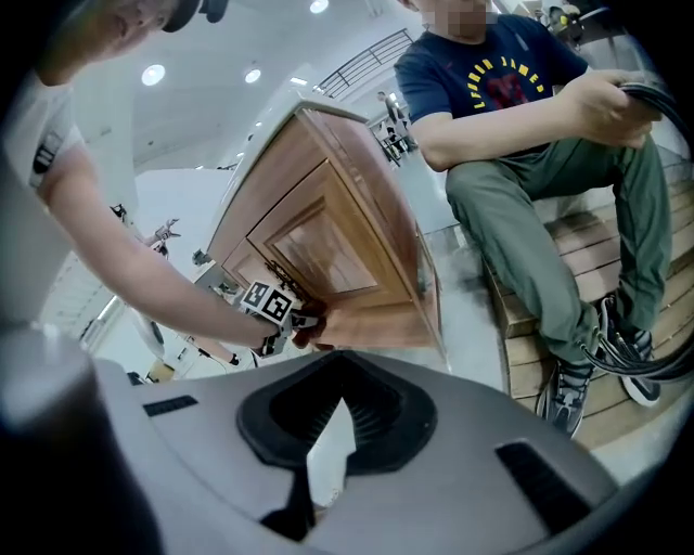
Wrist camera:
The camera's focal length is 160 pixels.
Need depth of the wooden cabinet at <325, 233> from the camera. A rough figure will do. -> approx. 26 cm
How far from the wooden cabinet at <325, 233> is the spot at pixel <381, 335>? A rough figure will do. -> approx. 45 cm
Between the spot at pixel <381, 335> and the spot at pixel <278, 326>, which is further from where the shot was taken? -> the spot at pixel <381, 335>
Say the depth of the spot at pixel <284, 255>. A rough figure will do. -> approx. 34 cm
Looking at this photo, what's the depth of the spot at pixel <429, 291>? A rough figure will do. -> approx. 52 cm
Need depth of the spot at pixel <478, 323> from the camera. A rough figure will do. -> approx. 49 cm
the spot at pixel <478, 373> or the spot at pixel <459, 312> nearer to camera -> the spot at pixel <478, 373>
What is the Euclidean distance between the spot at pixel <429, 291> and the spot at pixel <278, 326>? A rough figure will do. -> approx. 48 cm
